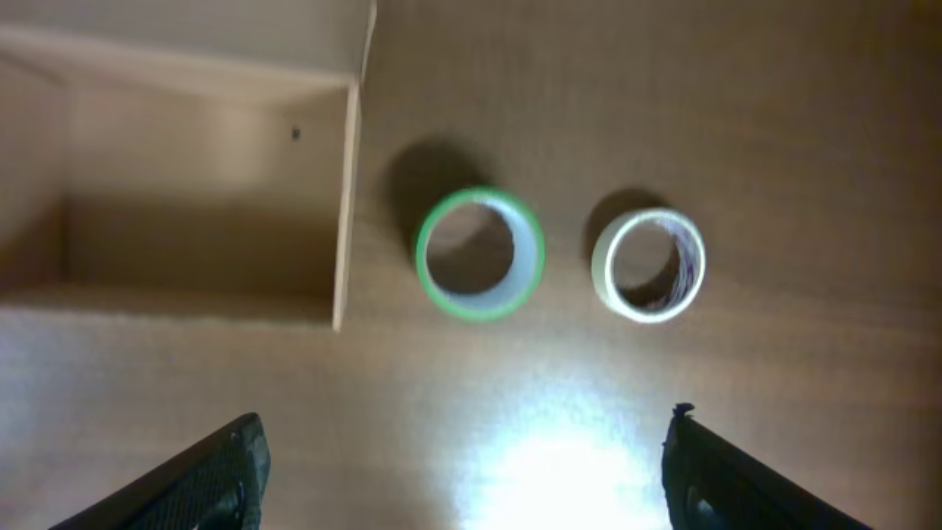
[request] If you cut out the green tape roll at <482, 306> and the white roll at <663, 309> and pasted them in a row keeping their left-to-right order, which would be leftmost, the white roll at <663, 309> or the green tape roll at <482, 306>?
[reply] the green tape roll
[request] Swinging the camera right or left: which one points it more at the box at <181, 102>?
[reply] left
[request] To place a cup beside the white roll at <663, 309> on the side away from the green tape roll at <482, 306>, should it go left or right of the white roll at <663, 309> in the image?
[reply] right
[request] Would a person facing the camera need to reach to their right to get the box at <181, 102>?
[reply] yes
